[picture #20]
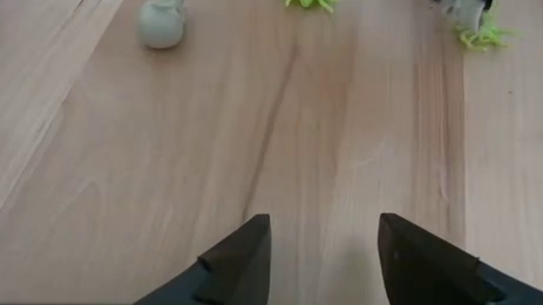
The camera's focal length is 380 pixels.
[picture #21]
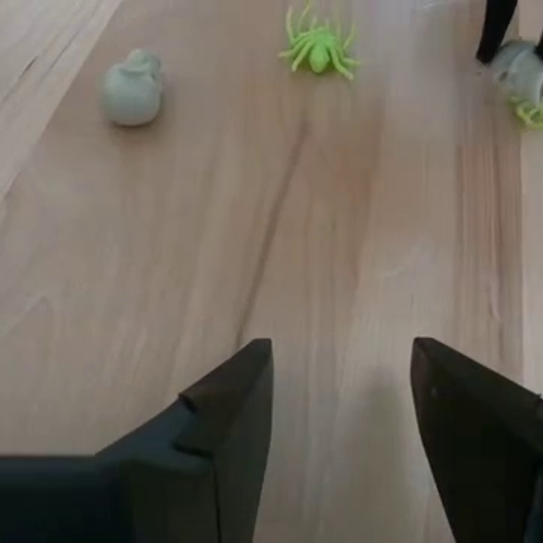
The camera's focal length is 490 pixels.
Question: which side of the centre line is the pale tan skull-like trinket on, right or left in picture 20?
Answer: left

